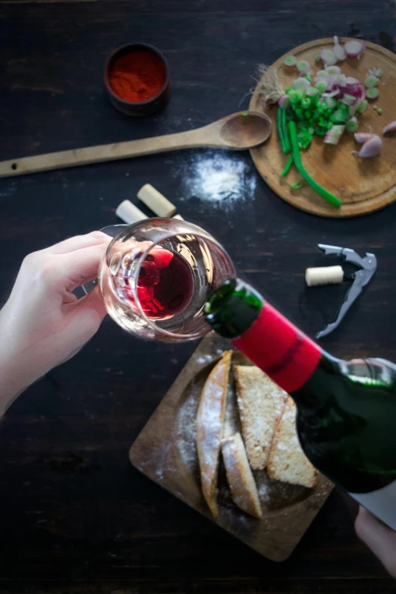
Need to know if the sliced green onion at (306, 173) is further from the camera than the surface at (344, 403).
Yes.
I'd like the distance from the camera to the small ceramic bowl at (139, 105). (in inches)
~29.3 inches.
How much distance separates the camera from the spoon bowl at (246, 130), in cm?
~76.0 centimetres.
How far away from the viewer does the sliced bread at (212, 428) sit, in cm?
~70.8 centimetres.
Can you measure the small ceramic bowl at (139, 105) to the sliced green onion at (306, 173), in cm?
~18.5 centimetres.
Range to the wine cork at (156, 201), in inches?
~29.6 inches.
